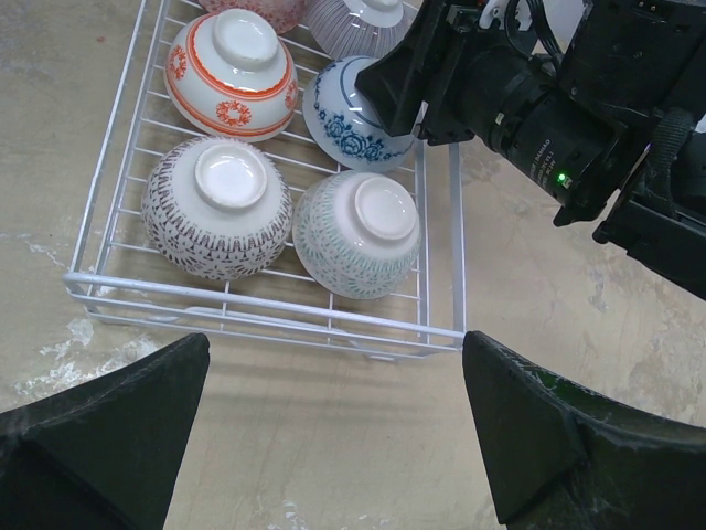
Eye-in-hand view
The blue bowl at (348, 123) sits 368 millimetres from the camera.
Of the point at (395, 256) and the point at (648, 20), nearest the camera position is the point at (648, 20).
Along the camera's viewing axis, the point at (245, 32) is 325 millimetres out.
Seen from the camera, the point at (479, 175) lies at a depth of 535 millimetres.
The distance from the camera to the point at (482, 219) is 516 millimetres.
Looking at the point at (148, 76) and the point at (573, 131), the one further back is the point at (148, 76).
